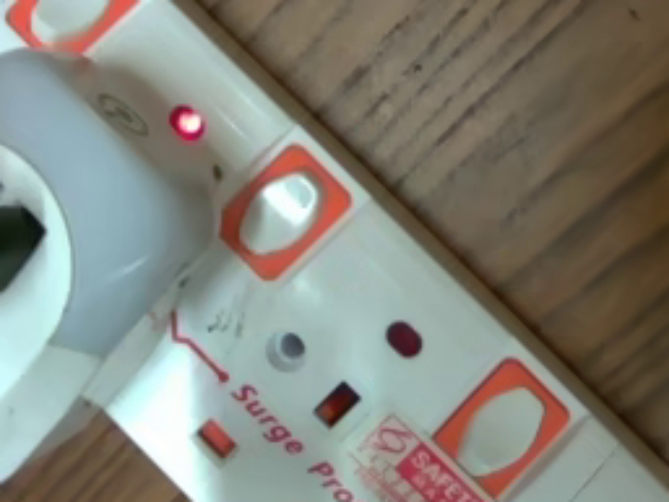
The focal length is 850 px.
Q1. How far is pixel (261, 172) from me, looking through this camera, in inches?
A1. Pixel (261, 172) sits about 6.0 in away.

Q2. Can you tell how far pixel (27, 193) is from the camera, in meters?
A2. Depth: 0.122 m.

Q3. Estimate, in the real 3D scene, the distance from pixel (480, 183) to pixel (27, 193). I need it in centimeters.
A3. About 8.5 cm.

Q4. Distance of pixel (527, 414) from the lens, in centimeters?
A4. I'd estimate 14.6 cm.

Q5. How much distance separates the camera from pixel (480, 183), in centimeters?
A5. Looks like 16.6 cm.

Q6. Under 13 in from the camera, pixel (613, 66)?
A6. Yes

